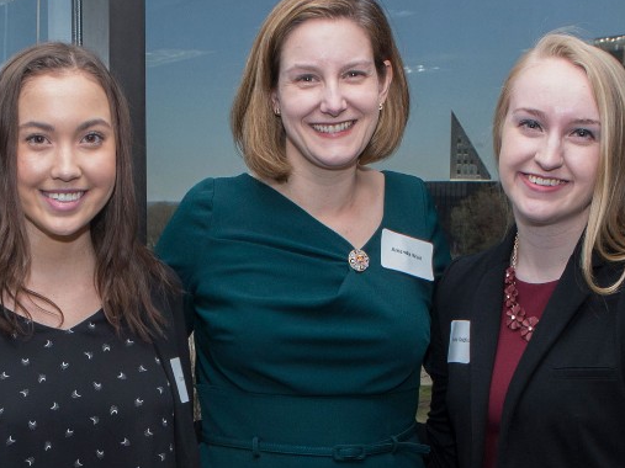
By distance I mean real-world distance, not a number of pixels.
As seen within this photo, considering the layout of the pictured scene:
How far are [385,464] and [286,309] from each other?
1.01 feet

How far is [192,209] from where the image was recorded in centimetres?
186

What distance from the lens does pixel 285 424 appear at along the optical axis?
1.73 metres

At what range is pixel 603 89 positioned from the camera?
1562 mm

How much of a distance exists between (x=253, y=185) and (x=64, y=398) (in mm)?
522

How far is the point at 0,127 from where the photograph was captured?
61.7 inches

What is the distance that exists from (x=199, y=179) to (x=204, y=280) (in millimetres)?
616

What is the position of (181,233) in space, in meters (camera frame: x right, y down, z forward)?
(-0.23, 0.00, 1.86)

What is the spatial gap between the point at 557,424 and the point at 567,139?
0.43 metres

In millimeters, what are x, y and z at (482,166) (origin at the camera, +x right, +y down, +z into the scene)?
(443, -175, 2738)

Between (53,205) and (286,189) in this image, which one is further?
(286,189)

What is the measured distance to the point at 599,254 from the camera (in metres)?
1.60

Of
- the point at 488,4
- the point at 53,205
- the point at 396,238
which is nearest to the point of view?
the point at 53,205

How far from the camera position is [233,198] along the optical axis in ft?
6.02

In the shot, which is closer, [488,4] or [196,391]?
[196,391]

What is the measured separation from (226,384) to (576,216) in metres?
0.64

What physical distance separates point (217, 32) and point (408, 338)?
3.06 ft

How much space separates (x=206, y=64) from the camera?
2.33 metres

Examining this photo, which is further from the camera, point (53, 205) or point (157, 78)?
point (157, 78)

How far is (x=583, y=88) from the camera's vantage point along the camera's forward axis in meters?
1.58

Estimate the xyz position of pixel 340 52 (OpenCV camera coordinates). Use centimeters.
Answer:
(5, -30, 174)

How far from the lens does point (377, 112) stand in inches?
71.3

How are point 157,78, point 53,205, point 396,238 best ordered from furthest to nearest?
point 157,78 > point 396,238 > point 53,205
